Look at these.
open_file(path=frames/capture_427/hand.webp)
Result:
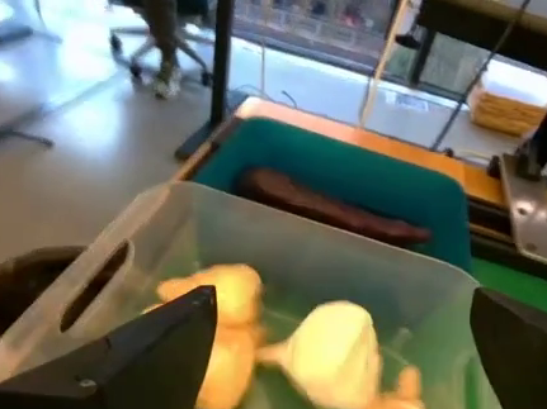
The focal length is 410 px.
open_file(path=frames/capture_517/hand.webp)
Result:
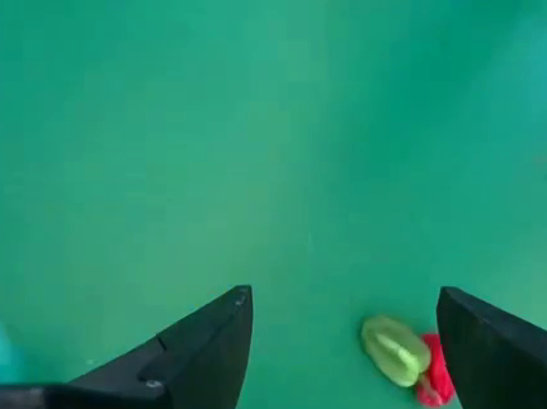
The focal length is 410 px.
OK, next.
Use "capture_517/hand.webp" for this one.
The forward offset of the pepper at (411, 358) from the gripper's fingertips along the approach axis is 87 millimeters.
